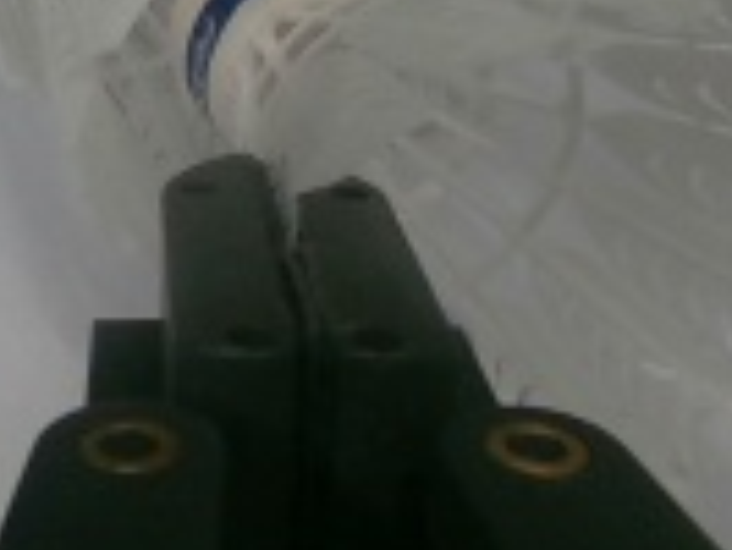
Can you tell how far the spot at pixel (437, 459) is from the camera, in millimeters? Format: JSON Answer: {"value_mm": 76}
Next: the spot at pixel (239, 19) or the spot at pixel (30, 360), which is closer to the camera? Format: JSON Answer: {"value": "spot at pixel (239, 19)"}
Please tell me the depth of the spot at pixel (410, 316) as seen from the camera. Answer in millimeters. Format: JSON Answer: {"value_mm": 86}
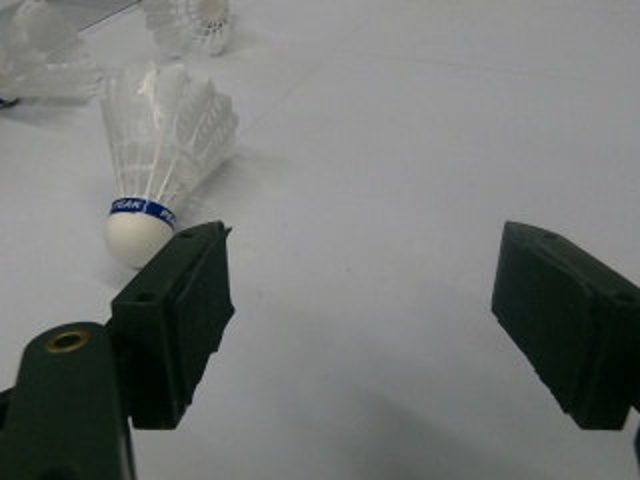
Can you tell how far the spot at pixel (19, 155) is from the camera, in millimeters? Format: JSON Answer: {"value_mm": 258}
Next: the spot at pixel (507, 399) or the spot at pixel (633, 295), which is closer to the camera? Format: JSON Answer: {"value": "spot at pixel (633, 295)"}
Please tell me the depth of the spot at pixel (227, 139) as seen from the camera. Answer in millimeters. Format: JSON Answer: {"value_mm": 204}
